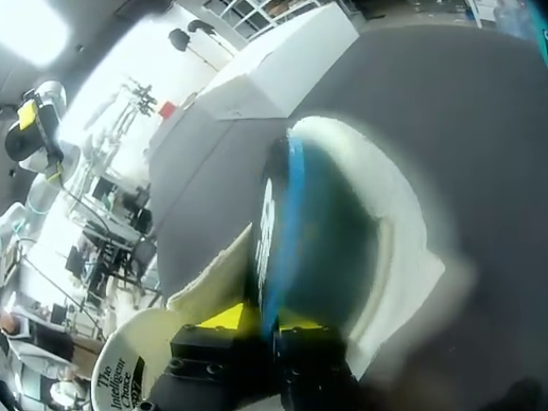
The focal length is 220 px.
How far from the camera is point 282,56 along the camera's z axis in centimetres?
30.6

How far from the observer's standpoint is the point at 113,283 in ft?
6.599

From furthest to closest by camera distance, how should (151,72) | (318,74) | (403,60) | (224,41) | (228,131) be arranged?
1. (224,41)
2. (151,72)
3. (228,131)
4. (318,74)
5. (403,60)

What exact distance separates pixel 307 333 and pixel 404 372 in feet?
0.297

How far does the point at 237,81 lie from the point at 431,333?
40.3 centimetres

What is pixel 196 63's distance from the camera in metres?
3.704

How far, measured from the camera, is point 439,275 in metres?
0.114

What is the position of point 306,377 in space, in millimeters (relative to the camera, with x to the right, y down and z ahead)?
(12, 57, 58)

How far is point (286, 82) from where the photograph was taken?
326 mm

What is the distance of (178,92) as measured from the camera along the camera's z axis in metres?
3.776

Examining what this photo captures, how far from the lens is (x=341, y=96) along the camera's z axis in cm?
28.4

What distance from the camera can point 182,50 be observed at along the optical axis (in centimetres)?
336.5

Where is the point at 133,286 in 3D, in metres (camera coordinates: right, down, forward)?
(-1.911, 1.068, 2.454)

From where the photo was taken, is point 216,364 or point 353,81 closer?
point 216,364

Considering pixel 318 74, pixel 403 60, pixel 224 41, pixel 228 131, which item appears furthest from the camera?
pixel 224 41

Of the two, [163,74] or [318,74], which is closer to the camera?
[318,74]

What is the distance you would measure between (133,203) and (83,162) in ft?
7.274

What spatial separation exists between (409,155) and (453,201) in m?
0.062

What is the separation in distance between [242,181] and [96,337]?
5219 millimetres

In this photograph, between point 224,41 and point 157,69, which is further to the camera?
point 224,41

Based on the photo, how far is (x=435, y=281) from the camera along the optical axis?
0.373 ft

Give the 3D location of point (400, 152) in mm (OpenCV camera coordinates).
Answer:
(117, -52, 181)

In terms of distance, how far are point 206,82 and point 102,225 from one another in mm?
3642
